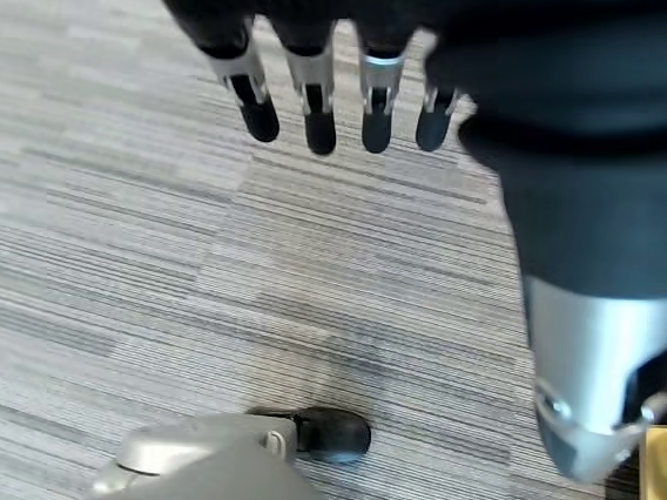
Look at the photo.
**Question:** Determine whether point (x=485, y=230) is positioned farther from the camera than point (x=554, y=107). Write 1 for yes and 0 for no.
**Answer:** 1

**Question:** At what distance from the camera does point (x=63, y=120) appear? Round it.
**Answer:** Approximately 70 cm.

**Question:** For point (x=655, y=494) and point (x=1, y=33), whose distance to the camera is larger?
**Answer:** Point (x=1, y=33).

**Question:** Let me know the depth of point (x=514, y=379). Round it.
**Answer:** Approximately 51 cm.

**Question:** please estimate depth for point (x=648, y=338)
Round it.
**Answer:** Approximately 7 cm.

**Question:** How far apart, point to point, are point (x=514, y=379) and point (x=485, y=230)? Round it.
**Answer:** Approximately 24 cm.

